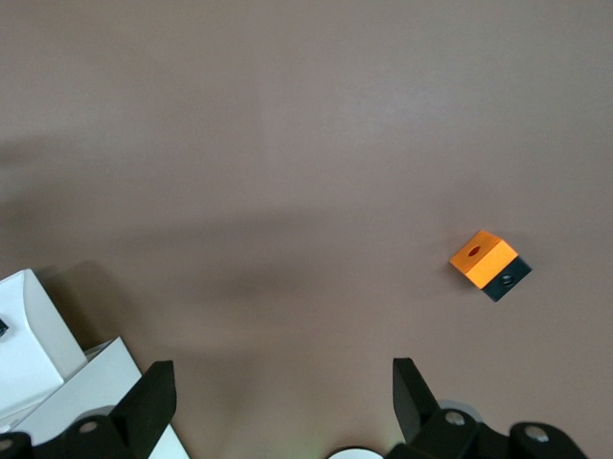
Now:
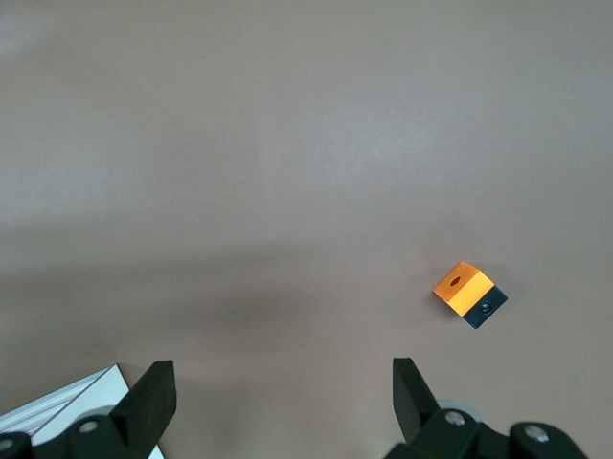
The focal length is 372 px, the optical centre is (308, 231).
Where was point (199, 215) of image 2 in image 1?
[199, 182]
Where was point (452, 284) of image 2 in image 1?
[471, 254]
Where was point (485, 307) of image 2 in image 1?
[506, 279]
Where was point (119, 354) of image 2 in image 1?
[122, 326]
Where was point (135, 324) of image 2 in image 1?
[137, 296]
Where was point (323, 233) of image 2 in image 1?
[332, 200]
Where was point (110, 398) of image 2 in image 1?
[114, 372]
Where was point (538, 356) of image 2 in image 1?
[561, 330]
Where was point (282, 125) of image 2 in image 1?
[286, 81]
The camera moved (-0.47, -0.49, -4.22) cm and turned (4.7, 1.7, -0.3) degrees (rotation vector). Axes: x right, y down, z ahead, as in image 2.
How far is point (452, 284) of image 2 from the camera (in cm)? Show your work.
In image 1: (471, 254)
Lens distortion: small
Without the rotation = (471, 254) rotated by (-4.7, -1.7, 0.3) degrees = (459, 285)
Disparity in x = 459 - 452 = 7 px, too small to triangulate
Depth by eye ≈ 60.5 cm
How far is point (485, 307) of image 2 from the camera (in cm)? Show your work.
In image 1: (506, 279)
Lens distortion: small
Without the rotation = (506, 279) rotated by (-4.7, -1.7, 0.3) degrees = (494, 310)
Disparity in x = 494 - 485 = 9 px, too small to triangulate
Depth by eye ≈ 57.0 cm
